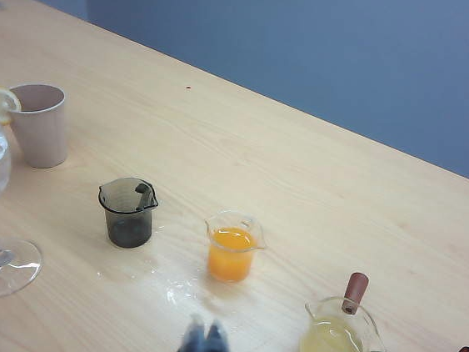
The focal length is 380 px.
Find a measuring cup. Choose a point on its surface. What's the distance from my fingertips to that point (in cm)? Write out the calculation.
Where the fingertips would meet: pixel (206, 332), depth ≈ 9.6 cm
Measuring cup: pixel (127, 213), depth ≈ 40.5 cm
Forward = object depth - fingertip depth = 40.5 - 9.6 = 30.9 cm
Right of the fingertips ≈ -11.3 cm
Down from the fingertips ≈ -0.6 cm
Total distance = √(forward² + right² + down²) = √(30.9² + (-11.3)² + (-0.6)²) = 32.9 cm
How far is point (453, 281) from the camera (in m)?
0.471
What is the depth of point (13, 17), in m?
0.879
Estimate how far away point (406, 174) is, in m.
0.632
